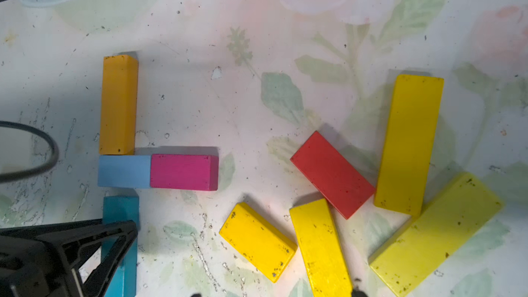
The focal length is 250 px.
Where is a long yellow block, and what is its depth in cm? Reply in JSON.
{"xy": [322, 264], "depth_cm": 18.7}
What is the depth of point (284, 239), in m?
0.200
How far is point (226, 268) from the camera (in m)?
0.222
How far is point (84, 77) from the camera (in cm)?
27.8
